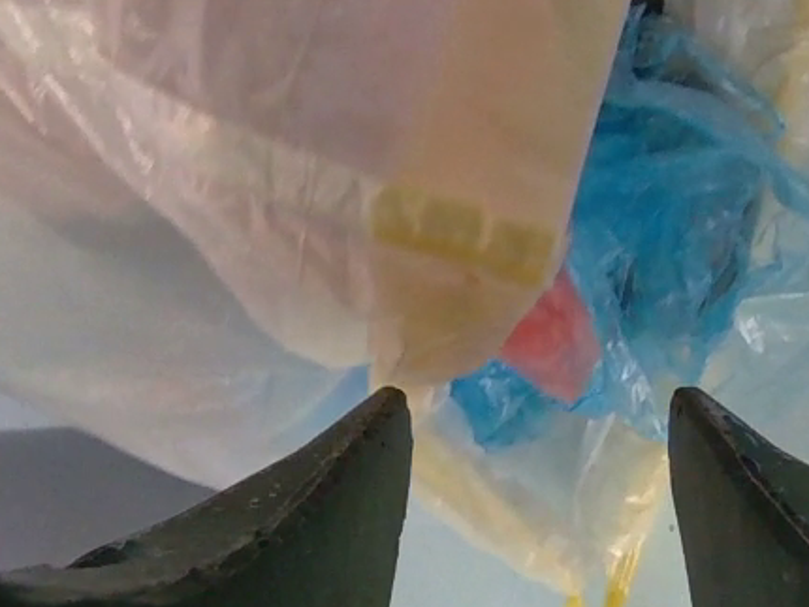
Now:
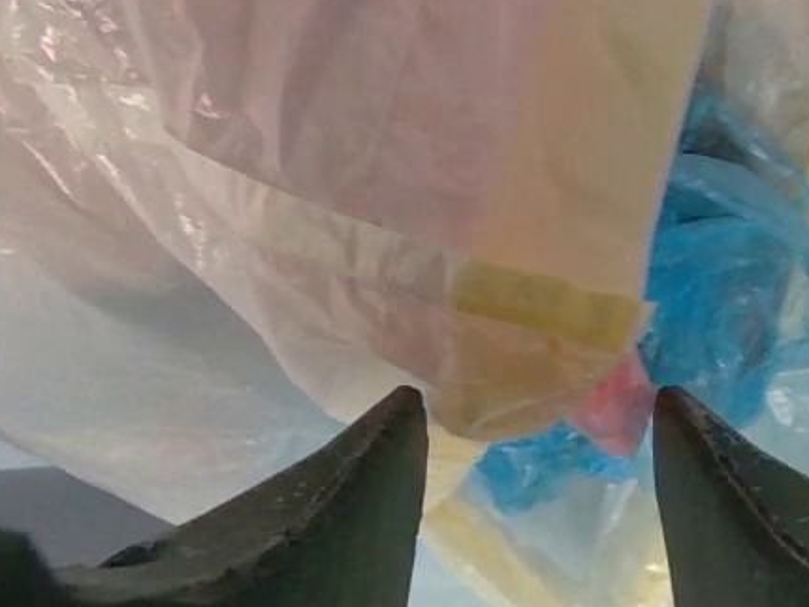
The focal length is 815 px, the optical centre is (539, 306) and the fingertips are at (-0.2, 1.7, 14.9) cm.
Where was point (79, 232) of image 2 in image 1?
[44, 159]
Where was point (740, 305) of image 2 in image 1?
[708, 228]
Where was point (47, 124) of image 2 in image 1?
[2, 48]
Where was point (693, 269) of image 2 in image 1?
[662, 194]
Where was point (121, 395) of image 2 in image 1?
[97, 332]
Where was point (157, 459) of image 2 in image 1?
[136, 399]
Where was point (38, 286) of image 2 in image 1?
[7, 216]
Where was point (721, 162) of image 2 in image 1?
[691, 91]
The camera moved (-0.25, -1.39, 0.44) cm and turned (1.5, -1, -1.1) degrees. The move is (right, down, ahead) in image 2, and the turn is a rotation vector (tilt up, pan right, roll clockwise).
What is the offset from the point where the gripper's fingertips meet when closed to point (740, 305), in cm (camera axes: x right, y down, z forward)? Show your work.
Match in image 1: (708, 228)
Lens distortion: small
With the camera's turn undone = (708, 228) rotated by (-1.5, 1, 1.1) degrees = (724, 253)
Shift in y = 253 - 305 = -52 px
Pixels from centre = 253 - 306 = -53 px
Depth = (focal length * move down - pixels from centre * move ahead) / shift = (815 * (-1.39) - (-53) * 0.44) / (-52) = (-1132.85 - (-23.32)) / (-52) = -1109.53 / (-52) = 21.3 cm
Right of the camera = (x - centre x) * depth / focal length = (740 - 539) * 21.3 / 815 = 5.3 cm
Down from the camera = (y - centre y) * depth / focal length = (305 - 306) * 21.3 / 815 = 0.0 cm
Offset = (right, down, depth) - fingertips = (5.3, 0.0, 21.3) - (-0.2, 1.7, 14.9) = (5.5, -1.7, 6.4) cm
Is that point where the fingertips would close? no
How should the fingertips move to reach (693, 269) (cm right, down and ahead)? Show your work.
Match in image 1: (662, 194)
Lens distortion: small
With the camera's turn undone = (662, 194) rotated by (-1.5, 1, 1.1) degrees = (678, 218)
Shift in y = 218 - 269 = -51 px
Pixels from centre = 218 - 306 = -88 px
Depth = (focal length * move down - pixels from centre * move ahead) / shift = (815 * (-1.39) - (-88) * 0.44) / (-51) = (-1132.85 - (-38.72)) / (-51) = -1094.13 / (-51) = 21.5 cm
Right of the camera = (x - centre x) * depth / focal length = (693 - 539) * 21.5 / 815 = 4.1 cm
Down from the camera = (y - centre y) * depth / focal length = (269 - 306) * 21.5 / 815 = -1.0 cm
Offset = (right, down, depth) - fingertips = (4.1, -1.0, 21.5) - (-0.2, 1.7, 14.9) = (4.3, -2.7, 6.6) cm
Is that point where the fingertips would close? no
